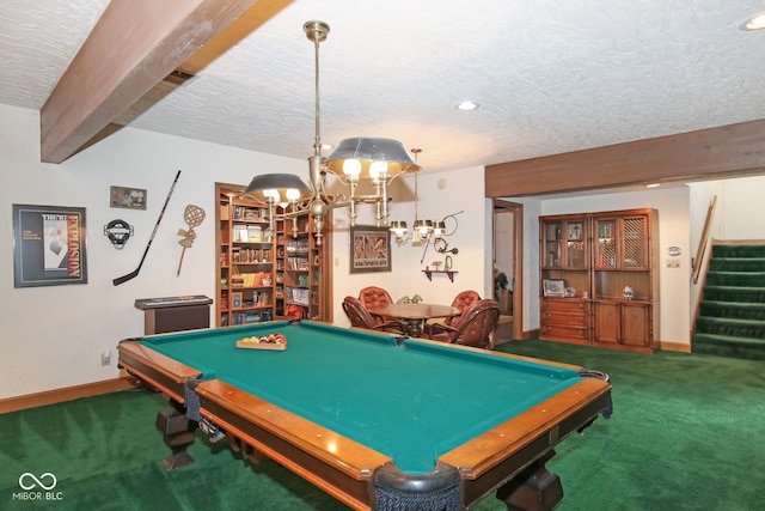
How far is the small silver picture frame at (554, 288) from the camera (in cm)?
691.4
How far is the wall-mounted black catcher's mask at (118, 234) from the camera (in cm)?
408.2
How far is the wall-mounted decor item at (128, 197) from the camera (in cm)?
412.9
